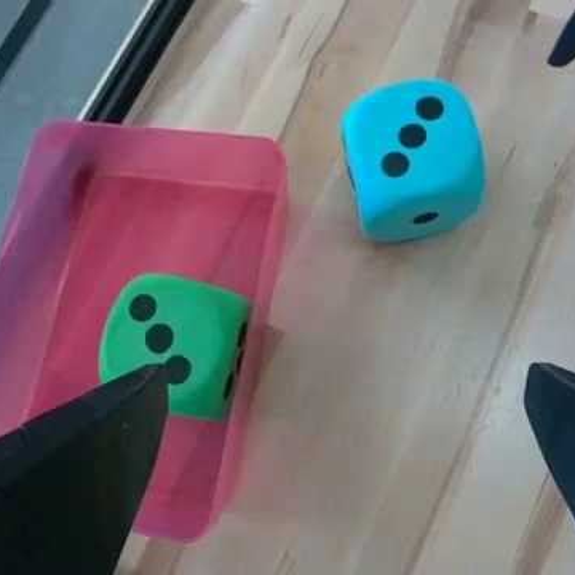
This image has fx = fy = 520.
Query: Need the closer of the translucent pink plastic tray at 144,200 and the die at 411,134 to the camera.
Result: the die
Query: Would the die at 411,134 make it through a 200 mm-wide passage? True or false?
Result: true
